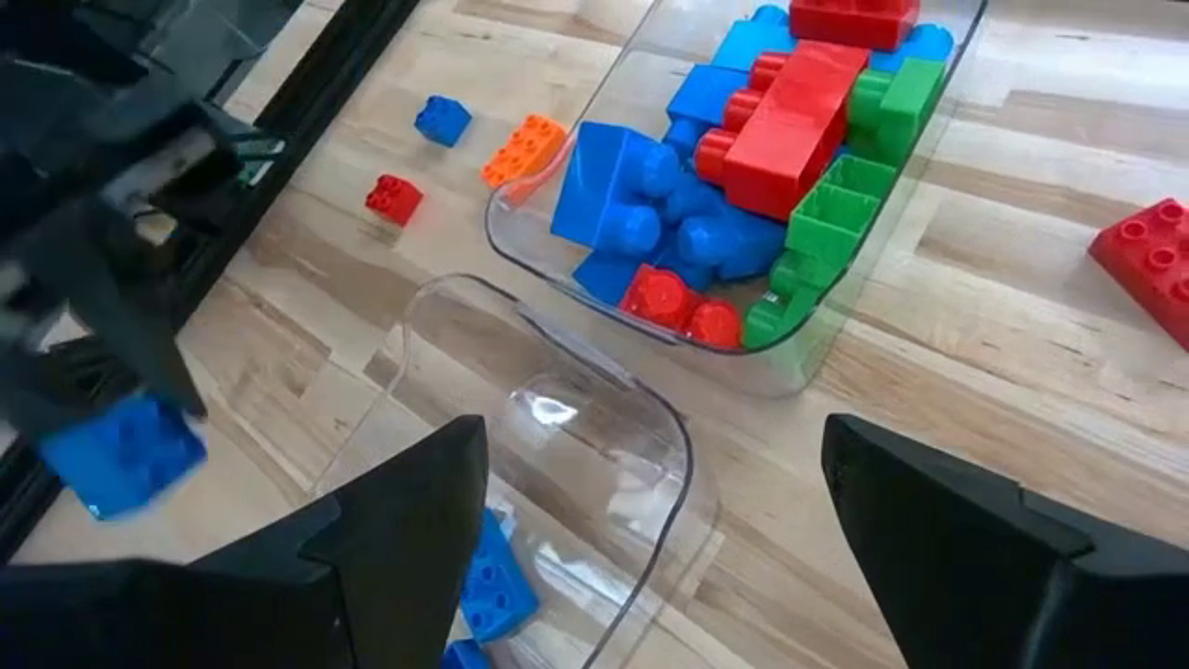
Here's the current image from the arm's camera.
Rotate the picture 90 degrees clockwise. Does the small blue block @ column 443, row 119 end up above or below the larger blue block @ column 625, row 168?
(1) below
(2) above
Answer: 2
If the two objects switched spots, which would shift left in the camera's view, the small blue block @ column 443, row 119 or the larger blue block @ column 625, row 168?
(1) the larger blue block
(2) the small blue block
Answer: 1
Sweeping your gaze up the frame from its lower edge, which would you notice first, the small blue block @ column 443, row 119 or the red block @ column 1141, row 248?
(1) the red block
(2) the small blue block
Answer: 1
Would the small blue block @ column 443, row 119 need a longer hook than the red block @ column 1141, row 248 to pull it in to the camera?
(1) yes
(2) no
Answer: 1
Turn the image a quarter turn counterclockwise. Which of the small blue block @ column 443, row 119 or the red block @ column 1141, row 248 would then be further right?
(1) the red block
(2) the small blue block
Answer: 1
